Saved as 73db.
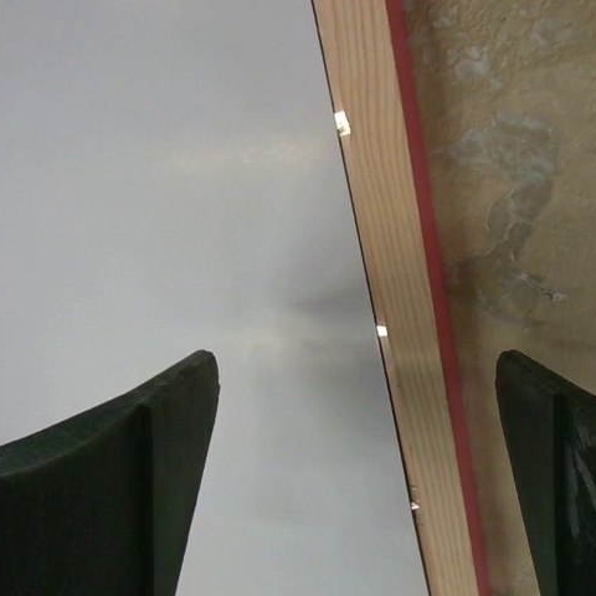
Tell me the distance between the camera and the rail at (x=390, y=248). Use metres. ~0.144 m
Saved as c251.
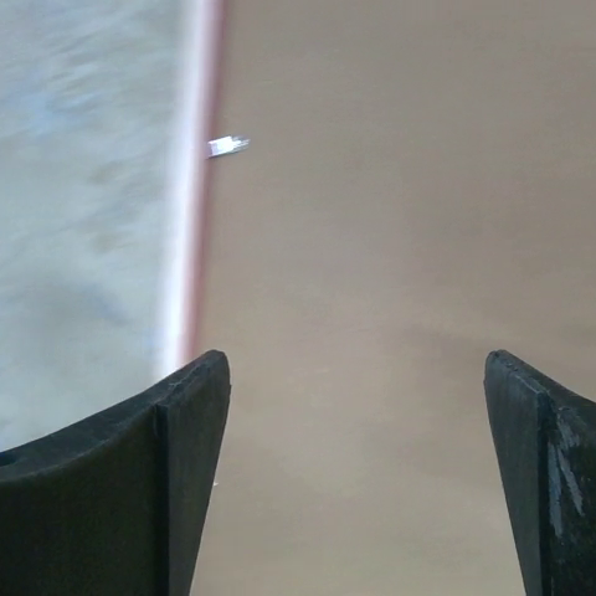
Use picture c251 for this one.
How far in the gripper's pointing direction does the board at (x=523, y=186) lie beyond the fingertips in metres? ~0.119 m
